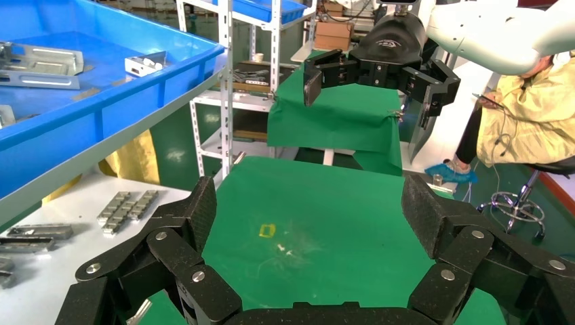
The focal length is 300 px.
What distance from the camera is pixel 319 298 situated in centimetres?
44.8

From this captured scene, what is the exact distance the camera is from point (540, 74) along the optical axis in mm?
1356

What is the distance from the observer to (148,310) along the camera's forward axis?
1.292 feet

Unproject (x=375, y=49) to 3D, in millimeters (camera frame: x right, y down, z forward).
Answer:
(95, -127, 320)

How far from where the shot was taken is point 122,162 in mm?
819

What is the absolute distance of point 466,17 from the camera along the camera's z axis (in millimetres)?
444

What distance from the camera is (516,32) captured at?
0.44 metres

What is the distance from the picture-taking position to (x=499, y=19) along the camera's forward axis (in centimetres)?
44.0

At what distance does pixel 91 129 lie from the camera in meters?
0.28

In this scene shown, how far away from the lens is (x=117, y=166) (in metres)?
0.81
